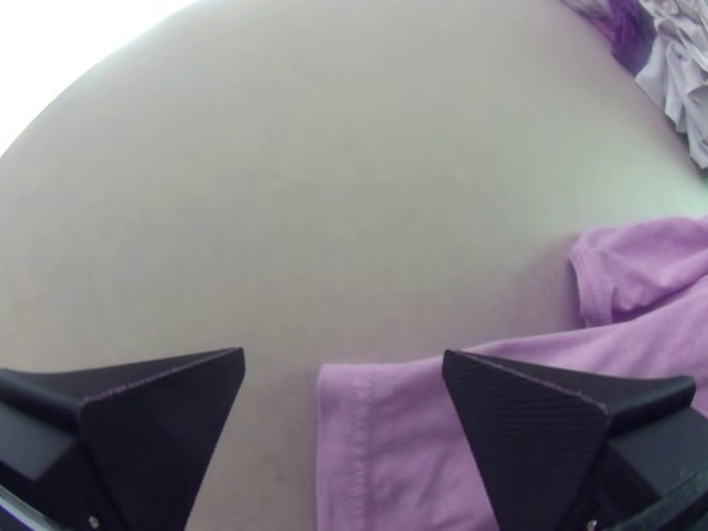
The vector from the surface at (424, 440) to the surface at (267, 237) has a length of 117 millimetres.
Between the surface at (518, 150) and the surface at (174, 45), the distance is 257 millimetres.
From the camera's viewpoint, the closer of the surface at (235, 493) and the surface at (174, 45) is the surface at (235, 493).
